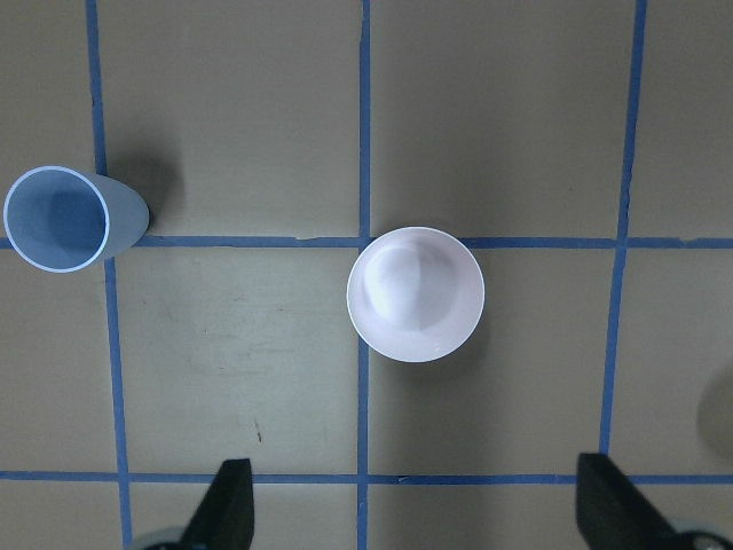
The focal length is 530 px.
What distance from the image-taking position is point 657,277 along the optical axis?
503 millimetres

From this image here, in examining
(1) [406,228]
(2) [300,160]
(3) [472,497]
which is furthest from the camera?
(3) [472,497]

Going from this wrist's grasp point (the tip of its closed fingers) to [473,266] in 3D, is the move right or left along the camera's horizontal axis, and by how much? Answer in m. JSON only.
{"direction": "right", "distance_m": 0.078}

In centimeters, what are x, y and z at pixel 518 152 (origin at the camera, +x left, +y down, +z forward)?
(-13.6, -11.4, 48.6)

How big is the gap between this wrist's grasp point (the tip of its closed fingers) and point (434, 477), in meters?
0.41

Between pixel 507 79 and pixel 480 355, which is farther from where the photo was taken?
pixel 480 355

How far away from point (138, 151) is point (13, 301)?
0.629 ft

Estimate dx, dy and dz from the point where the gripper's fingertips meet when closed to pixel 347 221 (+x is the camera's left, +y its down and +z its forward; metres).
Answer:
(0.033, -0.109, 0.336)

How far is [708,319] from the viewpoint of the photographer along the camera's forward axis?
50.9 cm

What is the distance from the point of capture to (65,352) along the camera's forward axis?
517 millimetres

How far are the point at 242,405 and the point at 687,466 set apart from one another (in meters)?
0.45

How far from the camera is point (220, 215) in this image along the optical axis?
1.628 feet

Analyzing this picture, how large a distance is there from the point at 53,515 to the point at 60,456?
0.07 meters

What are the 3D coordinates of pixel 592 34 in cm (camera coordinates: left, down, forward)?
(-19.8, -21.5, 47.0)

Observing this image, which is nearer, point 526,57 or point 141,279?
point 526,57

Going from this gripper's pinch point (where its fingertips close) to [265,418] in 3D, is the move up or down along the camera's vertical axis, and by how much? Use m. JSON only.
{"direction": "down", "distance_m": 0.083}

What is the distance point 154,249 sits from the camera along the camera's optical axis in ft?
1.65

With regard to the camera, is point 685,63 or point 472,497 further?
point 472,497

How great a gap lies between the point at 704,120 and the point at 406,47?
10.99 inches

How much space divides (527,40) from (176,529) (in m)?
0.58

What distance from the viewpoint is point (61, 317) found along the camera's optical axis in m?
0.51

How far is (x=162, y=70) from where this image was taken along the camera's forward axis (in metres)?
0.48

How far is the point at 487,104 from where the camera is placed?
0.48 metres

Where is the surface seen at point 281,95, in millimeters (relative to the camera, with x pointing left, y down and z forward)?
(80, -164, 479)

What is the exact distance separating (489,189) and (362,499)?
0.33 m

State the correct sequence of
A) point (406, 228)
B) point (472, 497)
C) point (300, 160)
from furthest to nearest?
point (472, 497), point (300, 160), point (406, 228)

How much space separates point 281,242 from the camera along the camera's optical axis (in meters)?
0.50
